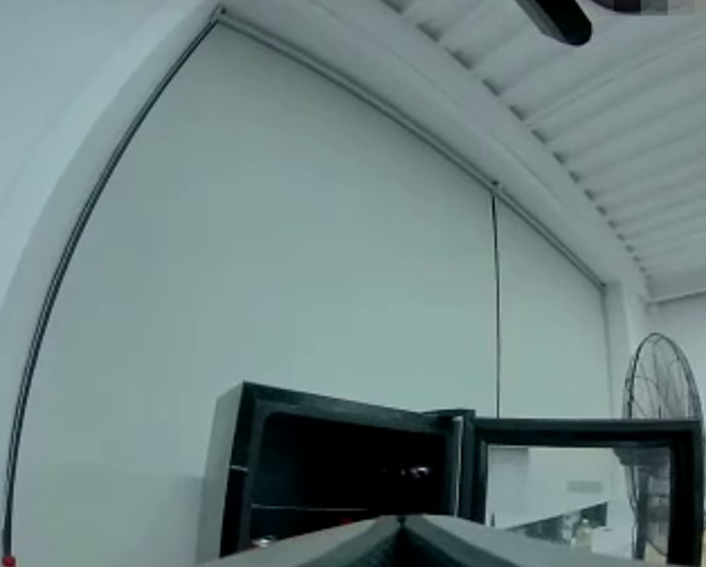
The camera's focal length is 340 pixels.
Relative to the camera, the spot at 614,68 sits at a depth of one hundred fifty centimetres.
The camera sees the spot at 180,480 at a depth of seventy-eight centimetres.
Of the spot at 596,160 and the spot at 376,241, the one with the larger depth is the spot at 596,160.
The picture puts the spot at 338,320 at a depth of one hundred twenty-one centimetres.
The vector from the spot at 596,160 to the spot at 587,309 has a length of one hundred twenty-four centimetres.
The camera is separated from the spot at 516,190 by two hundred fourteen centimetres.
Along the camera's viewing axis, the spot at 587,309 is two hundred fifty-three centimetres out.
